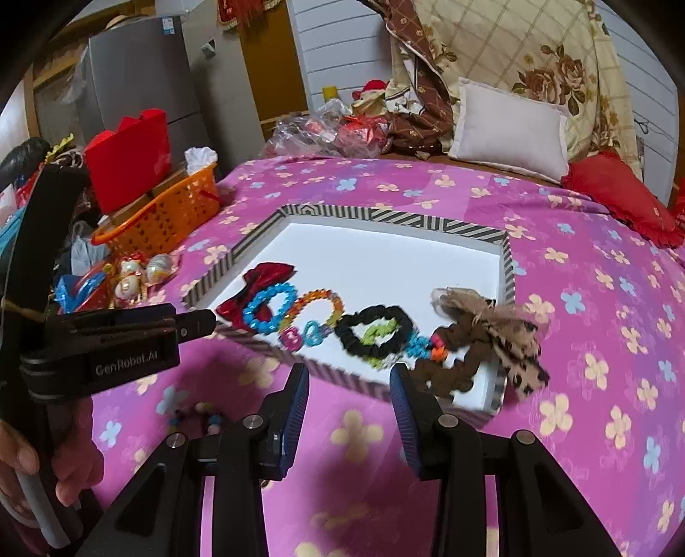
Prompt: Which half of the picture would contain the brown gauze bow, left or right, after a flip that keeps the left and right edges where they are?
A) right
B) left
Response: A

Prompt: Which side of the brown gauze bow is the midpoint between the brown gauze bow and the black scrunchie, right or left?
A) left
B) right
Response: A

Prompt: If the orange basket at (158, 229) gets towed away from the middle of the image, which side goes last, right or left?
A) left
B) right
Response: B

